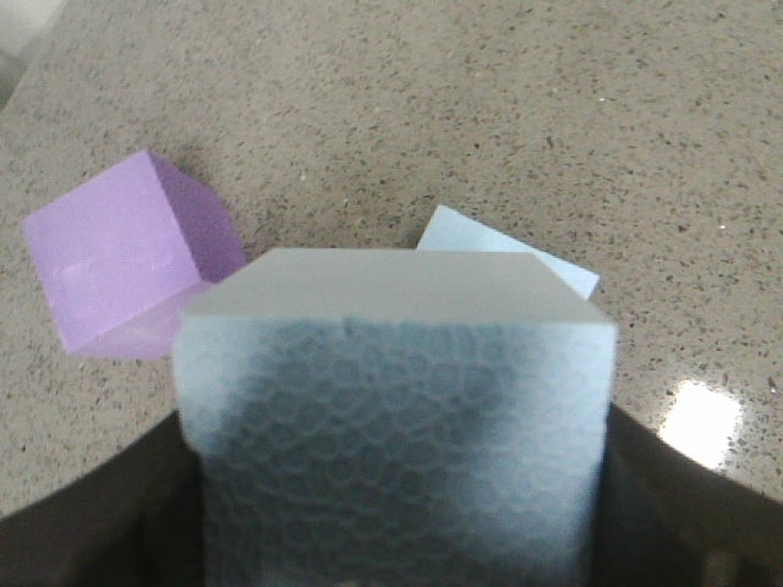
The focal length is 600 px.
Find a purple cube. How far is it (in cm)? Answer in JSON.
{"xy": [142, 237], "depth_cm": 22.9}
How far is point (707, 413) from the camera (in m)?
0.236
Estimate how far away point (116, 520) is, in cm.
6.8
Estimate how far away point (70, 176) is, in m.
0.311
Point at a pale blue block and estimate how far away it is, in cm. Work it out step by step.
Position in the image: (453, 231)
Opposite edges: (427, 226), (597, 275)
Size in the image = sqrt((597 - 427)^2 + (275 - 226)^2) = 177 px
True size ≈ 5.9 cm
Distance = focal length * true size / size in the image = 600 * 5.9 / 177 = 20.0 cm
